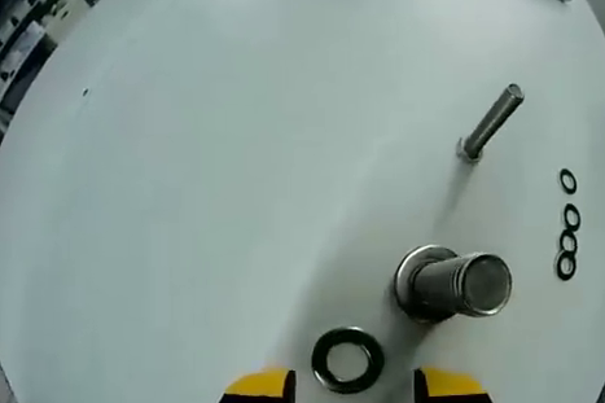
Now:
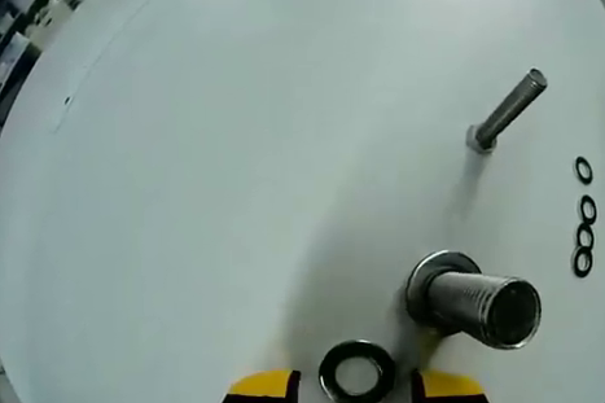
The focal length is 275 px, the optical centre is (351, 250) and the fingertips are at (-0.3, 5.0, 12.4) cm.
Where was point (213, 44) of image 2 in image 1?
[228, 52]
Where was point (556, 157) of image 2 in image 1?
[540, 168]
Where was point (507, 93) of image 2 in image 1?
[490, 108]
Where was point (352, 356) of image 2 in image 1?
[342, 342]
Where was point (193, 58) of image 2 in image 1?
[210, 64]
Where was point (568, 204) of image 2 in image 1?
[551, 211]
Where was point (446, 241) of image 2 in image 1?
[433, 239]
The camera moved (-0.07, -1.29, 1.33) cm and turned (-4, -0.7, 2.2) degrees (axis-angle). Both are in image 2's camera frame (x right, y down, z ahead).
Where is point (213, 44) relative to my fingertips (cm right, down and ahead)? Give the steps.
Same point in image 1: (228, 52)
Lens distortion: too large to triangulate
Depth ≈ 14.0 cm
Right of the camera ≈ -10.2 cm
Down from the camera ≈ -15.2 cm
From the fingertips = (right, down, depth) - fingertips = (-10.2, -15.2, 14.0) - (-0.3, 5.0, 12.4) = (-9.9, -20.2, 1.6) cm
Would the fingertips close on that exact spot? no
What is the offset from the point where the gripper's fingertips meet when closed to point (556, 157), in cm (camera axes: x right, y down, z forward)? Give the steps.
Same point in image 1: (540, 168)
Lens distortion: too large to triangulate
Depth ≈ 13.3 cm
Right of the camera ≈ 13.3 cm
Down from the camera ≈ -6.0 cm
From the fingertips = (right, down, depth) - fingertips = (13.3, -6.0, 13.3) - (-0.3, 5.0, 12.4) = (13.6, -11.0, 0.9) cm
Would the fingertips close on that exact spot? no
